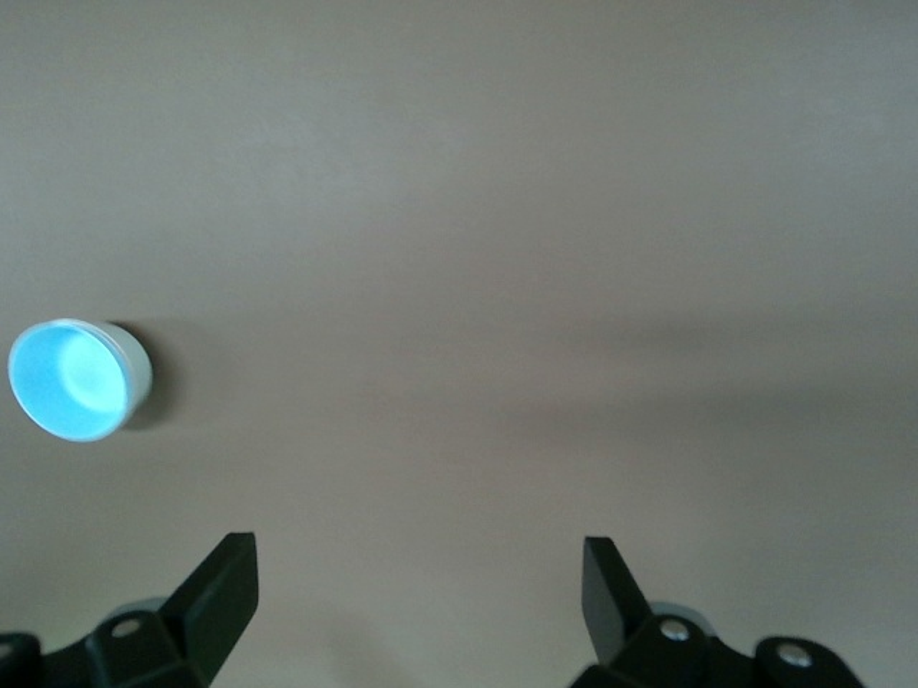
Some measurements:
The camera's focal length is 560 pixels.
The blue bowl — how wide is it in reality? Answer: Around 12.6 cm.
